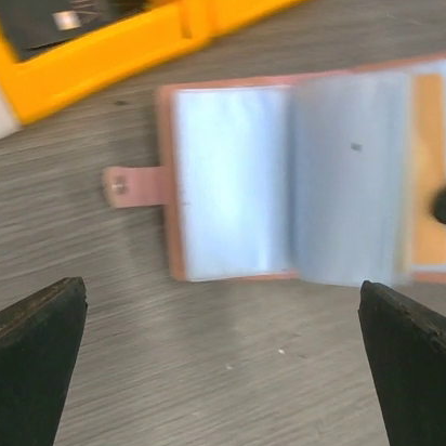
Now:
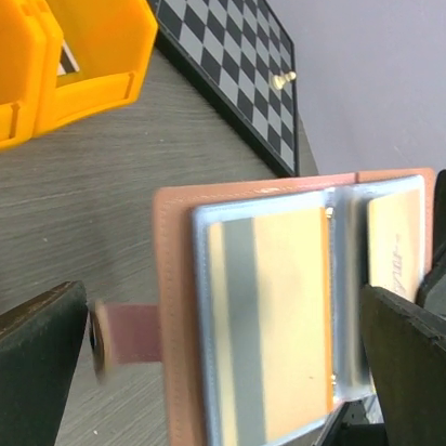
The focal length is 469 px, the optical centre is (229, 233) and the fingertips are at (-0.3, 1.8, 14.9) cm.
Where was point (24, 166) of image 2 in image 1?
[222, 72]
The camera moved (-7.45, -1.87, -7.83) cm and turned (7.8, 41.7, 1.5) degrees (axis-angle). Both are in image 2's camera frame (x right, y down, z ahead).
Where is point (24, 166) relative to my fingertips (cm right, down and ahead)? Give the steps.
Same point in image 1: (222, 72)
Lens distortion: small
Without the rotation = (222, 72) rotated by (-7.8, -41.7, -1.5) degrees = (-197, 106)
Disparity in x = -197 - 24 = -221 px
Pixels from centre = -197 - 229 = -426 px
Depth = (focal length × move right - pixels from centre × move ahead) / disparity = (469 × (-7.45) - (-426) × (-7.83)) / (-221) = (-3494.05 - 3335.58) / (-221) = -6829.63 / (-221) = 30.9 cm
Right of the camera = (x - centre x) × depth / focal length = (24 - 229) × 30.9 / 469 = -13.5 cm
Down from the camera = (y - centre y) × depth / focal length = (166 - 233) × 30.9 / 469 = -4.4 cm
Offset = (right, down, depth) - fingertips = (-13.5, -4.4, 30.9) - (-0.3, 1.8, 14.9) = (-13.2, -6.2, 16.0) cm
Would closing now pinch that exact spot? no
